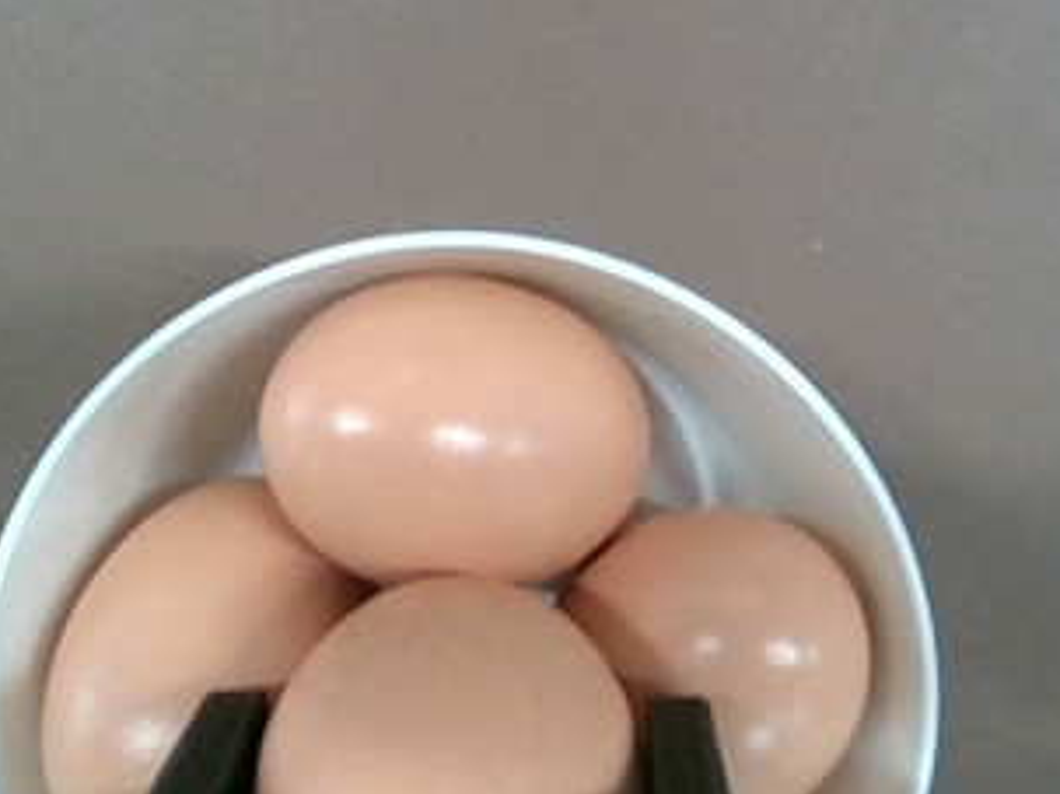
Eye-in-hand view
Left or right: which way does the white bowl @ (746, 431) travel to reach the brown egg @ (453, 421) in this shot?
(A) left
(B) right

A

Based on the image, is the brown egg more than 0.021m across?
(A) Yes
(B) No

A

